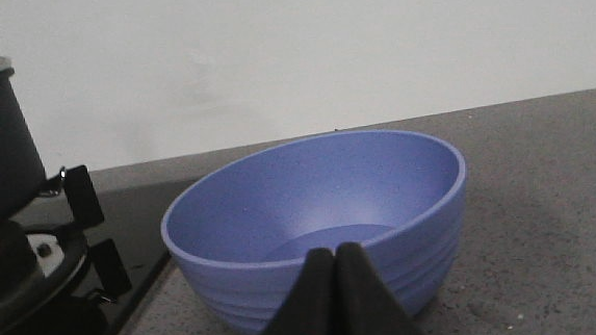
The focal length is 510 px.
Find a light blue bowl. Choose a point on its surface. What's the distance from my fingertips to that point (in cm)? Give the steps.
Where the fingertips would meet: at (339, 283), depth ≈ 11.7 cm
Light blue bowl: at (382, 189), depth ≈ 31.0 cm
Forward = object depth - fingertip depth = 31.0 - 11.7 = 19.3 cm
Right of the fingertips ≈ 2.7 cm
Down from the fingertips ≈ -0.5 cm
Total distance = √(forward² + right² + down²) = √(19.3² + 2.7² + (-0.5)²) = 19.5 cm
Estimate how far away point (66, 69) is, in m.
0.592
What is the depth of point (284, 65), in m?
0.577
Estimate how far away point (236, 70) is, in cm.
58.1
